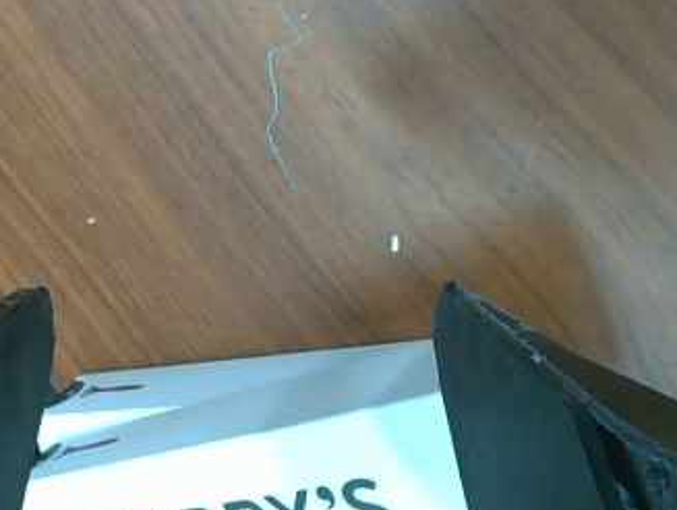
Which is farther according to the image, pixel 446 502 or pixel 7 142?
pixel 7 142

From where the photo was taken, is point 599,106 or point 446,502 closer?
point 446,502

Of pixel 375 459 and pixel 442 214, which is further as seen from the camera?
pixel 442 214

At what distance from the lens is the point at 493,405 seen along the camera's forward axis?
11.8cm

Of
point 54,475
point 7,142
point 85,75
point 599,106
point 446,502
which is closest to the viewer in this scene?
point 446,502

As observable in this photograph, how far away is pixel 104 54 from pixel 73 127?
0.031m

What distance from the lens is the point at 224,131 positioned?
0.828ft

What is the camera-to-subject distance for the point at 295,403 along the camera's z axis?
219 millimetres

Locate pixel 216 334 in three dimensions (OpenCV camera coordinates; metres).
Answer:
(-0.043, 0.028, 0.285)

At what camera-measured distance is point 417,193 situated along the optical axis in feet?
0.785

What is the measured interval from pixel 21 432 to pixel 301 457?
8.9 cm

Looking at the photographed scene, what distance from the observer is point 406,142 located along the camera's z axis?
234mm

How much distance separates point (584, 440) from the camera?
0.088 meters

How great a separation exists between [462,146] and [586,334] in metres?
0.064

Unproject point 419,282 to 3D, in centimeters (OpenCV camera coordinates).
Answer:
(2.4, 0.8, 25.0)

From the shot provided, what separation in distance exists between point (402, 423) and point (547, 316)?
2.78 inches

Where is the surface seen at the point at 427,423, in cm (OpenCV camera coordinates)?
(1.9, 3.8, 18.8)

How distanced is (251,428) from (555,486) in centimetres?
12.6

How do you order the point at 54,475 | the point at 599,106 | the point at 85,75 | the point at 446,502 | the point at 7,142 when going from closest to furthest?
the point at 446,502
the point at 599,106
the point at 54,475
the point at 85,75
the point at 7,142

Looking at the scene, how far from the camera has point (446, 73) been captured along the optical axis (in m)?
0.223

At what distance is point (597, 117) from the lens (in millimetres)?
215

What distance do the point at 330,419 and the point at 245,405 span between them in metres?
0.045

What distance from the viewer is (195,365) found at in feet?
0.942
